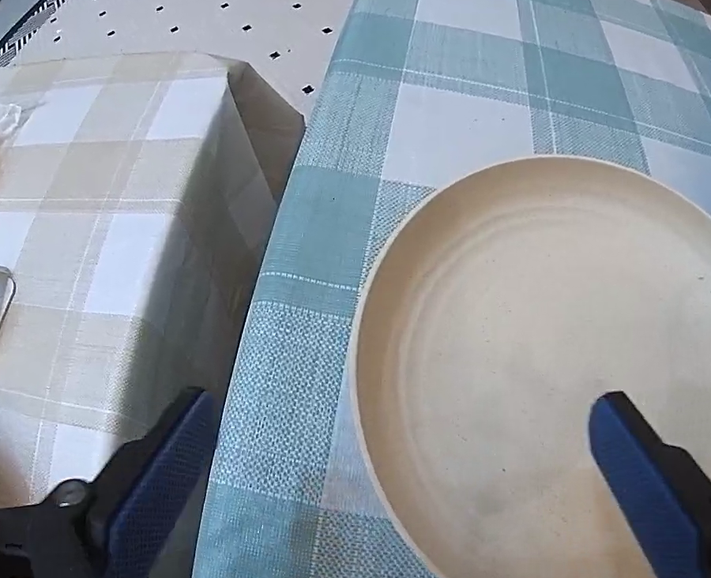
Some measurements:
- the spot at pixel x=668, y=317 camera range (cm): 23.4
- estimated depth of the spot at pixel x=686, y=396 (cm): 21.0
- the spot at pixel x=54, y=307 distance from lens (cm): 33.6
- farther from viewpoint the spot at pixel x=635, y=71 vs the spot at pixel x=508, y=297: spot at pixel x=635, y=71
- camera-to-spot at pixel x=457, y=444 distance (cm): 19.9
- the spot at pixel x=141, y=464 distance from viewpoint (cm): 8.2
